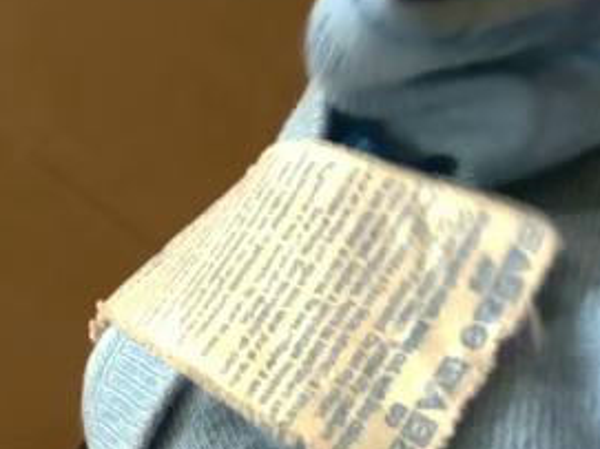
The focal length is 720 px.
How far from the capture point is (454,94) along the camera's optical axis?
9.4cm

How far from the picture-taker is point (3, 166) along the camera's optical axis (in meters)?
0.29

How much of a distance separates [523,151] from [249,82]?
0.16 meters

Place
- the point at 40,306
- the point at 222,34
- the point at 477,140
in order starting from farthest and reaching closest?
the point at 40,306 → the point at 222,34 → the point at 477,140

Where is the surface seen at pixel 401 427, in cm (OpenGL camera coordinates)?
(0.9, -1.9, -7.1)

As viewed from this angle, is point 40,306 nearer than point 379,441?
No

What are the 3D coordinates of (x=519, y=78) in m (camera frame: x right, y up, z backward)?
(0.026, 0.018, -0.095)

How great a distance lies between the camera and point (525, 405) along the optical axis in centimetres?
7.8

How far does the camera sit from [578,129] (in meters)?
0.10

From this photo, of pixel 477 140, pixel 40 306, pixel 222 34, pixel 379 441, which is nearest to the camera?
pixel 379 441

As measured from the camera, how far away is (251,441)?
0.07 m

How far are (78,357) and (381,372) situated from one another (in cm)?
37.8

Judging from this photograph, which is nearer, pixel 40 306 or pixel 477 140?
pixel 477 140

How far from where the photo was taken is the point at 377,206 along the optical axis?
0.08 m

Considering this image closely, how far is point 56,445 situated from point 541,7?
0.55 m

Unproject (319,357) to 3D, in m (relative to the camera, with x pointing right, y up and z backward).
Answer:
(0.002, -0.013, -0.073)

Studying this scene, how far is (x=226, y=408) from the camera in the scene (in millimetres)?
73

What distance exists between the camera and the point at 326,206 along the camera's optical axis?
0.08 meters

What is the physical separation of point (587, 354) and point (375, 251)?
0.082ft

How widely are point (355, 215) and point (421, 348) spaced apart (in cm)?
1.5

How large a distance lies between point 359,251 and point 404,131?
0.078 ft

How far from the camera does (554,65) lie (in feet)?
0.32

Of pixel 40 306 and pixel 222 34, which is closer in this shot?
pixel 222 34
